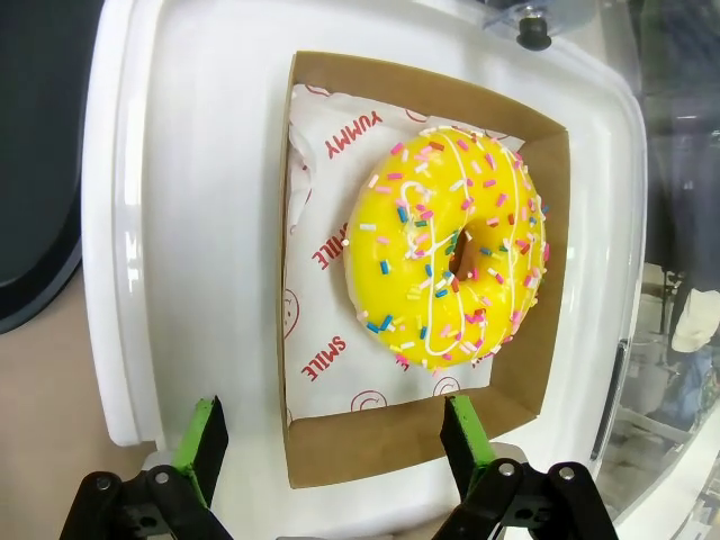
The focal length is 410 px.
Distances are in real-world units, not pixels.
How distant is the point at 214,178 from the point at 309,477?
0.361 feet

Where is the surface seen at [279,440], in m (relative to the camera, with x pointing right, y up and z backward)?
(-0.033, -0.067, -0.156)

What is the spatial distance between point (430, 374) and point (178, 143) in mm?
144

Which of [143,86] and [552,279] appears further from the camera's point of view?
[552,279]

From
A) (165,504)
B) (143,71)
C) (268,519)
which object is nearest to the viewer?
(165,504)

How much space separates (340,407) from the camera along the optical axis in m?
0.17

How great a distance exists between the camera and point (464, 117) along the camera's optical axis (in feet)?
0.53

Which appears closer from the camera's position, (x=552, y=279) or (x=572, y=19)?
(x=572, y=19)

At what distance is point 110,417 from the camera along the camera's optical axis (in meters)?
0.11

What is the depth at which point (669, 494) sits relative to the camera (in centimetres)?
50.8

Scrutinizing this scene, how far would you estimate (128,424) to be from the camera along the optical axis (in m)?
0.11

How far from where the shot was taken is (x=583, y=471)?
8.4 cm

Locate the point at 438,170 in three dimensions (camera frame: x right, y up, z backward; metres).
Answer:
(0.025, 0.035, -0.127)

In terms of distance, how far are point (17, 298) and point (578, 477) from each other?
177 mm

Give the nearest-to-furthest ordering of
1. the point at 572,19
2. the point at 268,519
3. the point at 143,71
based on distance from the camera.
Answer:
the point at 143,71
the point at 572,19
the point at 268,519

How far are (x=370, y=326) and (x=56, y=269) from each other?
10.8 cm

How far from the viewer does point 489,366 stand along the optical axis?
0.20 meters

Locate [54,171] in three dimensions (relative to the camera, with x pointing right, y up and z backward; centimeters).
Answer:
(-10.5, 3.7, -10.8)

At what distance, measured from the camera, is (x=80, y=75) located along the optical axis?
0.10m

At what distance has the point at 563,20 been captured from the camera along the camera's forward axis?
12.9 cm

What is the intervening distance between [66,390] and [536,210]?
194 millimetres

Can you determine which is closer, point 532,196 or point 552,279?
point 532,196

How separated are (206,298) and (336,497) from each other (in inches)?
4.46
